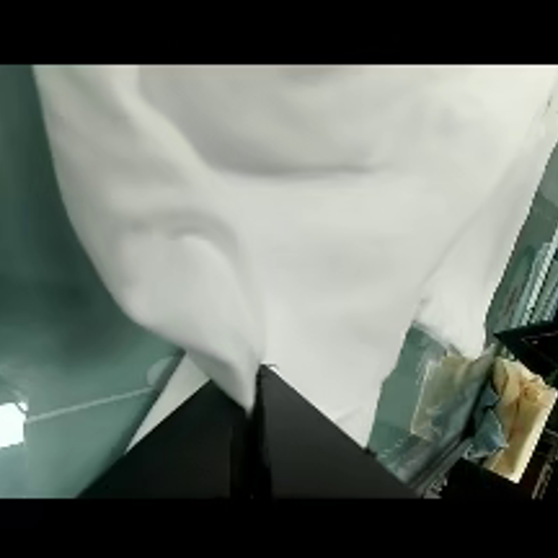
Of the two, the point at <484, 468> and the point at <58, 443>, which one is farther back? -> point at <484, 468>
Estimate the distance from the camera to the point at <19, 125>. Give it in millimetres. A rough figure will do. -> 132
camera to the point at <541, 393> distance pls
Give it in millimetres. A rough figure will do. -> 808
